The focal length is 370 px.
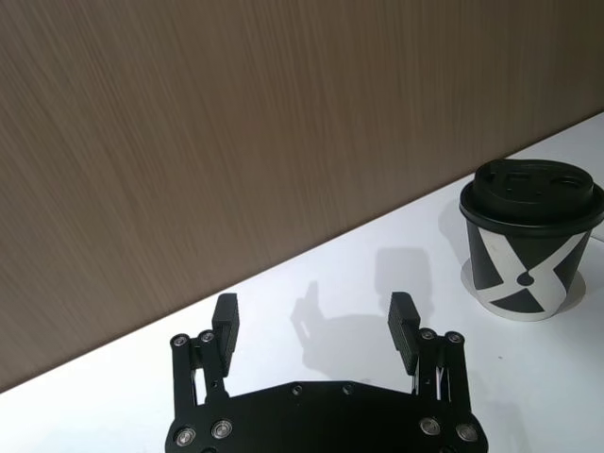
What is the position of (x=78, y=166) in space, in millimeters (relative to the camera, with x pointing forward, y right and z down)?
(299, -181, -52)

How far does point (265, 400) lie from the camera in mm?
104

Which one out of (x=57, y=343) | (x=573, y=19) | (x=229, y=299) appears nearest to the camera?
(x=229, y=299)

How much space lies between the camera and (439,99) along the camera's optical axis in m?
0.446

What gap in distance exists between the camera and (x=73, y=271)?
1.083 ft

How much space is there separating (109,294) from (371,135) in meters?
0.319

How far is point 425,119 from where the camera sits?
44.8cm

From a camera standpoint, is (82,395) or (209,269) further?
(209,269)

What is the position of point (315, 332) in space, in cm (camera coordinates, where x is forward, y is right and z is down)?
(33.1, 1.2, 9.0)

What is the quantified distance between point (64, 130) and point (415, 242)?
348 mm

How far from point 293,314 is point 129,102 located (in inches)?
9.17

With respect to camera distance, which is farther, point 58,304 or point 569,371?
point 58,304

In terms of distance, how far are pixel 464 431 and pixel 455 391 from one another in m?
0.022

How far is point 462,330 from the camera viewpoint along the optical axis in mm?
298

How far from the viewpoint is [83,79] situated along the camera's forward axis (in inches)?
10.93

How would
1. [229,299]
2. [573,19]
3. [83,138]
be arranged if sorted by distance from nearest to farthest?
[229,299] < [83,138] < [573,19]

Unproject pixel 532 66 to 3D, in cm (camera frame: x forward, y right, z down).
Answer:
(50.2, 31.4, -22.4)

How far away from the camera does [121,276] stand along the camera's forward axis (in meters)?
0.352

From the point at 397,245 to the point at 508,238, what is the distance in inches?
6.89

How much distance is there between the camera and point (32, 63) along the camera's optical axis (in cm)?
26.1

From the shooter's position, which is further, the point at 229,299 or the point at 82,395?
the point at 82,395

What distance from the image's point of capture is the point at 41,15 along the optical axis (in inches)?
9.98

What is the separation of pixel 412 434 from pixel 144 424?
0.263 meters
